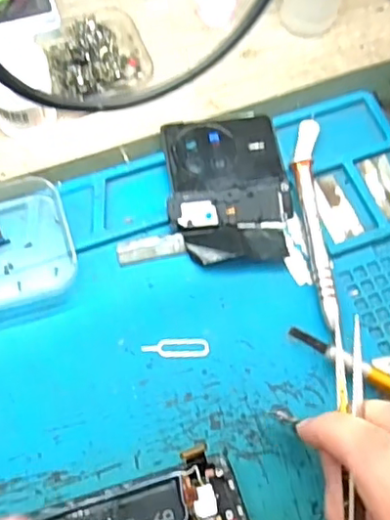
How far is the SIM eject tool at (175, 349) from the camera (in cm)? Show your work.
Edge pixels: (140, 348), (210, 348)
Real size parallel to the image plane ≈ 3.4 cm
Size in the image = 210 - 140 = 70 px
Focal length ≈ 610 px
Depth = focal length * real size / size in the image = 610 * 3.4 / 70 = 29.6 cm
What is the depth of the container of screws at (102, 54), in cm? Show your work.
Edge pixels: (49, 92), (153, 65)
Real size parallel to the image plane ≈ 6.4 cm
Size in the image = sqrt((153 - 49)^2 + (92 - 65)^2) = 107 px
Depth = focal length * real size / size in the image = 610 * 6.4 / 107 = 36.5 cm
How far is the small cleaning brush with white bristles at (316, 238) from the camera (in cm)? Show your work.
Edge pixels: (307, 119), (330, 331)
Real size parallel to the image plane ≈ 11.3 cm
Size in the image = sqrt((330 - 307)^2 + (331 - 119)^2) = 213 px
Depth = focal length * real size / size in the image = 610 * 11.3 / 213 = 32.4 cm
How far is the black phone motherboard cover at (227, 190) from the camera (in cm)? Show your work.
Edge pixels: (228, 119), (227, 260)
Real size parallel to the image plane ≈ 7.6 cm
Size in the image = sqrt((228 - 227)^2 + (260 - 119)^2) = 141 px
Depth = focal length * real size / size in the image = 610 * 7.6 / 141 = 32.9 cm
